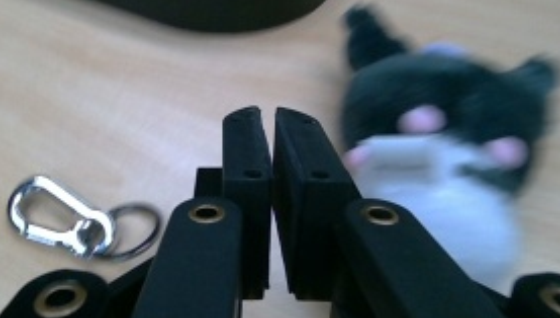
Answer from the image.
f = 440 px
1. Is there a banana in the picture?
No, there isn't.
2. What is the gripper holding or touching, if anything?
The gripper isn't holding or touching anything.
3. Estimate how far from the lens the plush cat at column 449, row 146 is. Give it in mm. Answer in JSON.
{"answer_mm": 151}
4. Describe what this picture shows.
A black two-fingered gripper is over a light wooden surface, with a metal clip and ring on the left, a dark and white plush toy on the right, and part of a dark object at the top.
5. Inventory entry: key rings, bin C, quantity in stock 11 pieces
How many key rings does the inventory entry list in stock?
The entry lists 11 pieces in stock.
